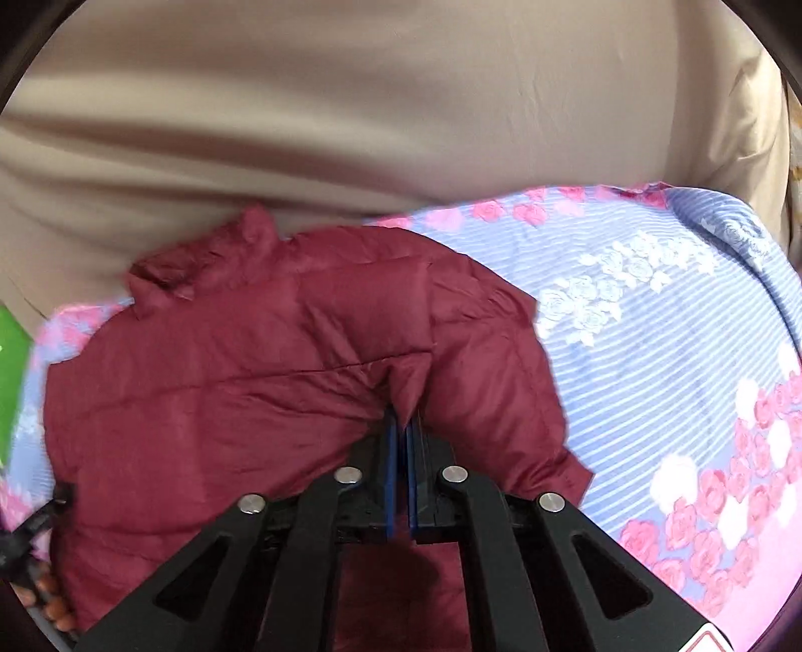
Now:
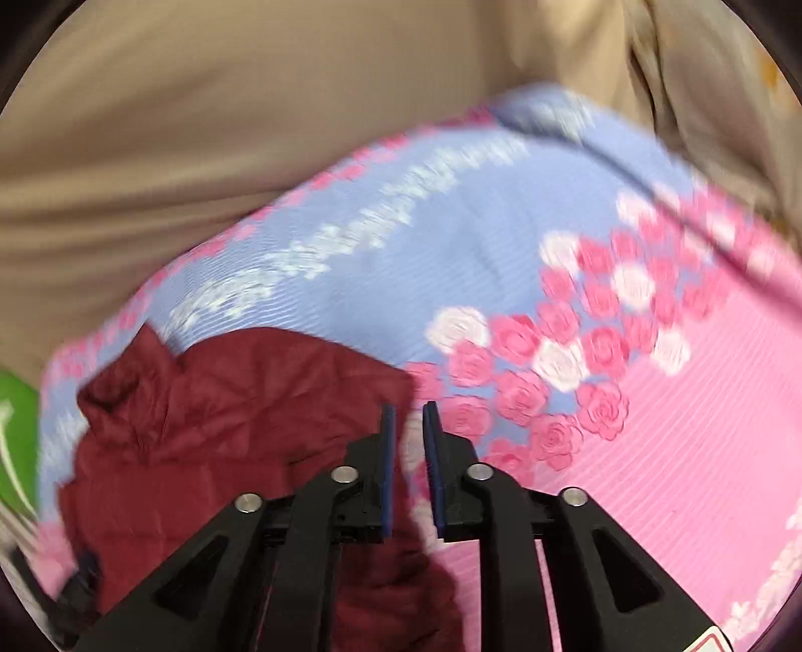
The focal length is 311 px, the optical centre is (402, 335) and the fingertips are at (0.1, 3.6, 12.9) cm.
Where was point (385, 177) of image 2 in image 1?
[576, 237]
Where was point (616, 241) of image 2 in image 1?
[777, 398]
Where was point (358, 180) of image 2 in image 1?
[540, 228]
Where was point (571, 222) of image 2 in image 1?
[754, 368]
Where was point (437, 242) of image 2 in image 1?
[658, 355]
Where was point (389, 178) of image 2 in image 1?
[584, 243]
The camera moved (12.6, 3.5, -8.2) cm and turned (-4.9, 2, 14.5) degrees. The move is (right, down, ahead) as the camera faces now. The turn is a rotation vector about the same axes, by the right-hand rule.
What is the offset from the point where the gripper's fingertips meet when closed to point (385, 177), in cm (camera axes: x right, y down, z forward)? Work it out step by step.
In image 1: (576, 237)
Lens distortion: too large to triangulate
Estimated depth ≈ 28.8 cm
Right of the camera ≈ -1.8 cm
Down from the camera ≈ -16.1 cm
Offset = (right, down, depth) - fingertips = (-1.8, -16.1, 28.8) - (0.1, 3.6, 12.9) = (-1.9, -19.7, 15.9) cm
Between the fingers? no
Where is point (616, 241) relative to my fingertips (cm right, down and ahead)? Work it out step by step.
In image 1: (777, 398)
Lens distortion: too large to triangulate
Estimated depth ≈ 18.5 cm
Right of the camera ≈ 16.1 cm
Down from the camera ≈ -7.0 cm
Offset = (right, down, depth) - fingertips = (16.1, -7.0, 18.5) - (0.1, 3.6, 12.9) = (16.0, -10.6, 5.6) cm
Between the fingers? no
